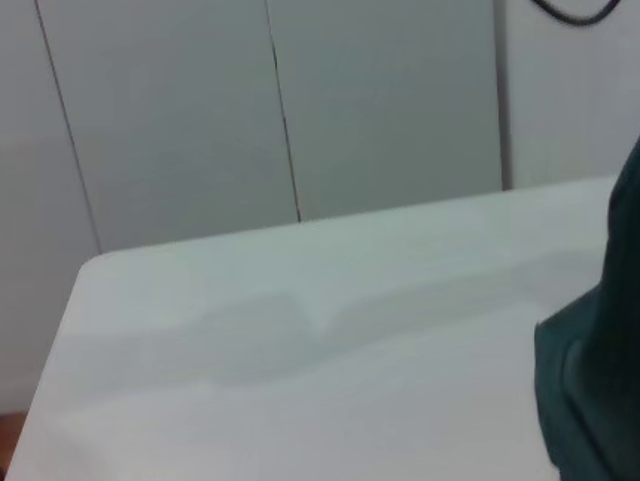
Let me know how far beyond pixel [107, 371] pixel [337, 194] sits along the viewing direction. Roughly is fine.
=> By about 90 centimeters.
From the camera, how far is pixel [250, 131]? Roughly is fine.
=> Approximately 145 centimeters.
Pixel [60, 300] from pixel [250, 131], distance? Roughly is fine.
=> 47 centimeters
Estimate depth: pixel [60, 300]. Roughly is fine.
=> Maybe 161 centimeters.
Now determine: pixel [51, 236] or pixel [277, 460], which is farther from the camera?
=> That's pixel [51, 236].
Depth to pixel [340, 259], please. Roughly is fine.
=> The depth is 72 centimeters.
